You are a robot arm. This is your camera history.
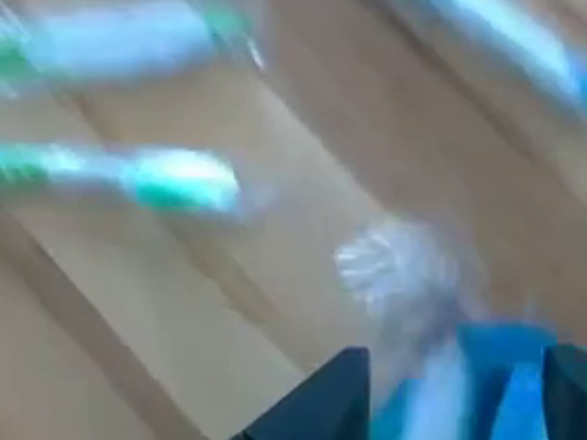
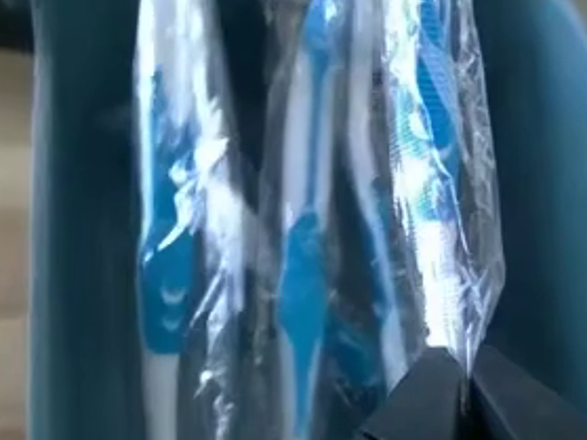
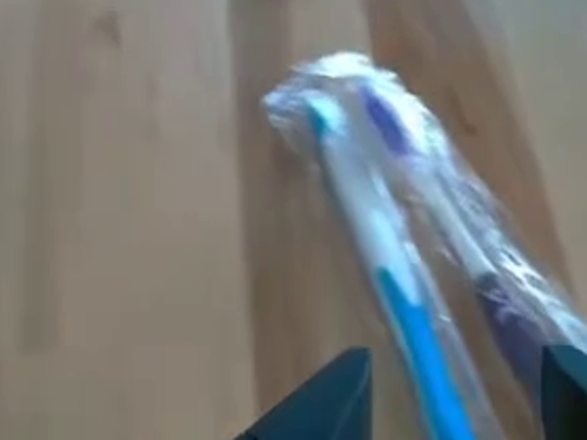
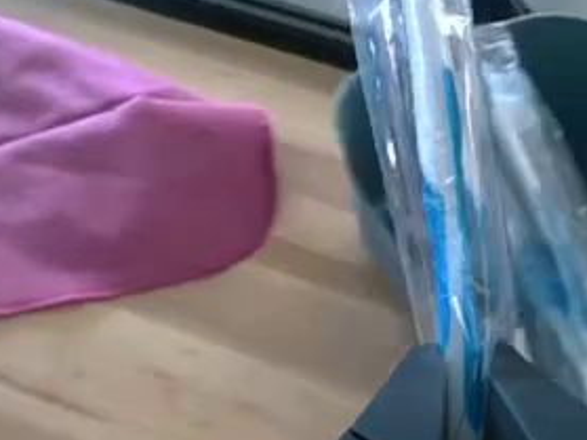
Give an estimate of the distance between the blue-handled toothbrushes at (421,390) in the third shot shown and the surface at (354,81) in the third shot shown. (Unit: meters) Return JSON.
{"value_m": 0.087}
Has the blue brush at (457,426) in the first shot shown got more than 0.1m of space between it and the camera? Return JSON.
{"value": true}
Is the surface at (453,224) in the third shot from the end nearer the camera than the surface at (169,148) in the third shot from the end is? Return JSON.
{"value": true}
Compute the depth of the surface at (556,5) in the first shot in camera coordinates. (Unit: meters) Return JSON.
{"value_m": 0.200}
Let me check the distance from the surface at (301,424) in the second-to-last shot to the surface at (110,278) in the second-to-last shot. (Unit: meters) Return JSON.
{"value_m": 0.124}
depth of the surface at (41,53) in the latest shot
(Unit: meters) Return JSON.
{"value_m": 0.381}
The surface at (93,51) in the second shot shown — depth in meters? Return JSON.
{"value_m": 0.168}
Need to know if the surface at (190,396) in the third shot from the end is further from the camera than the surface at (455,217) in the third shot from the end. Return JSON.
{"value": true}
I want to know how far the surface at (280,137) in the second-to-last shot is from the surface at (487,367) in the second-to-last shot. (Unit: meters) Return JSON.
{"value_m": 0.090}
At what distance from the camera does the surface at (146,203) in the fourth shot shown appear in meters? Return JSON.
{"value_m": 0.327}
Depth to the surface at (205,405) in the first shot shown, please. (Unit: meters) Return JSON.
{"value_m": 0.214}
